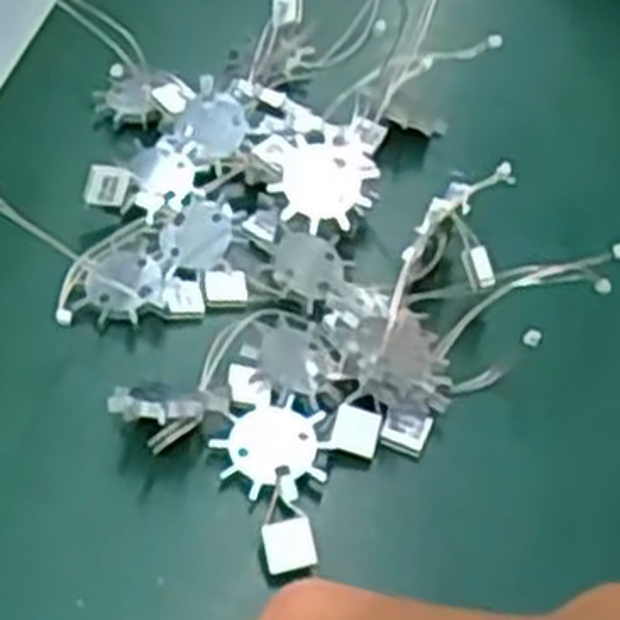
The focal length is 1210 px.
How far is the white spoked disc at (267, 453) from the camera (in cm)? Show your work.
Opposite edges: (209, 447), (321, 447)
Real size ≈ 3.8 cm
Size in the image = 321 - 209 = 112 px
Distance from the camera = focal length · real size / size in the image = 1210 · 3.8 / 112 = 41.1 cm
